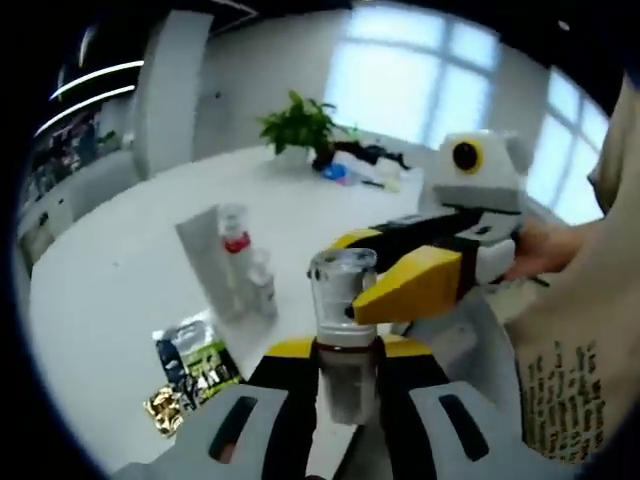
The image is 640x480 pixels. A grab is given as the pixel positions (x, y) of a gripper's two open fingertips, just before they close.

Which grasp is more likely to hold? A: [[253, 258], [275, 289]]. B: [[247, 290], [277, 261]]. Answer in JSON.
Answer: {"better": "B", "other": "blocked"}

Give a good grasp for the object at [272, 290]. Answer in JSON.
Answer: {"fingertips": [[251, 292], [273, 259]]}

